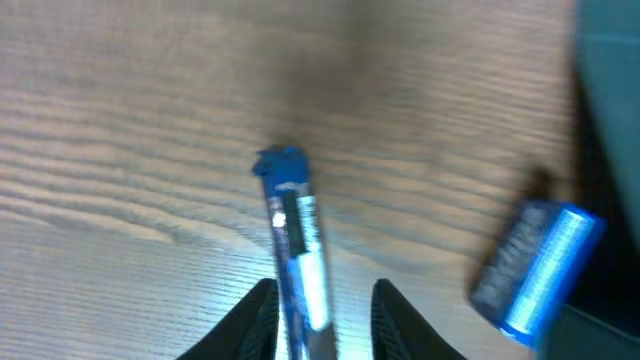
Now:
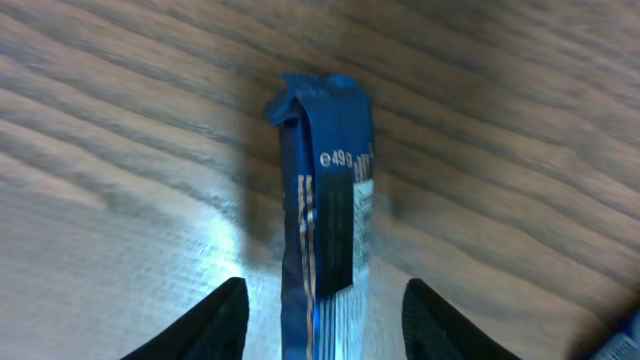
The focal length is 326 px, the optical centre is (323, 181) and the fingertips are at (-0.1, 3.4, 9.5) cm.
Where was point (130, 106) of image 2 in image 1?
[184, 182]
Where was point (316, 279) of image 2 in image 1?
[289, 251]
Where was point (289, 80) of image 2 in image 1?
[262, 154]
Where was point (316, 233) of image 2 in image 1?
[286, 226]
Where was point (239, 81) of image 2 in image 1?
[240, 160]
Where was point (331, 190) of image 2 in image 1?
[287, 200]
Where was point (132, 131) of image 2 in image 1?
[185, 195]
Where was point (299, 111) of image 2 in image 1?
[268, 167]
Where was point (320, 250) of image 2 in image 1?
[288, 234]
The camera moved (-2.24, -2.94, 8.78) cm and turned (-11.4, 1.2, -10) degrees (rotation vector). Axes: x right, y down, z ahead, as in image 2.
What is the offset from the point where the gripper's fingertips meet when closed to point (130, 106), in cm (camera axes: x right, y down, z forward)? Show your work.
Match in image 1: (184, 182)
Lens distortion: small
Without the rotation = (184, 182) rotated by (11.4, -1.2, 10) degrees = (180, 90)
Disparity in x = 180 - 130 = 50 px
Pixels from centre = 180 - 323 = -143 px
Depth = (focal length * move right - pixels from centre * move ahead) / disparity = (326 * (-2.24) - (-143) * 8.78) / 50 = (-730.24 - (-1255.54)) / 50 = 525.3 / 50 = 10.5 cm
Right of the camera = (x - centre x) * depth / focal length = (130 - 323) * 10.5 / 326 = -6.2 cm
Down from the camera = (y - centre y) * depth / focal length = (106 - 181) * 10.5 / 326 = -2.4 cm
From the fingertips = (right, down, depth) - fingertips = (-6.2, -2.4, 10.5) - (-0.1, 3.4, 9.5) = (-6.1, -5.8, 1.0) cm
Between the fingers? no
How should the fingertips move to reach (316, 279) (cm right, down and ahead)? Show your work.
Match in image 1: (289, 251)
Lens distortion: small
Without the rotation = (289, 251) rotated by (11.4, -1.2, 10) degrees = (277, 178)
Disparity in y = 178 - 279 = -101 px
Pixels from centre = 178 - 181 = -3 px
Depth = (focal length * move down - pixels from centre * move ahead) / disparity = (326 * (-2.94) - (-3) * 8.78) / (-101) = (-958.44 - (-26.34)) / (-101) = -932.1 / (-101) = 9.2 cm
Right of the camera = (x - centre x) * depth / focal length = (316 - 323) * 9.2 / 326 = -0.2 cm
Down from the camera = (y - centre y) * depth / focal length = (279 - 181) * 9.2 / 326 = 2.8 cm
From the fingertips = (right, down, depth) - fingertips = (-0.2, 2.8, 9.2) - (-0.1, 3.4, 9.5) = (-0.1, -0.6, -0.3) cm
Between the fingers? yes
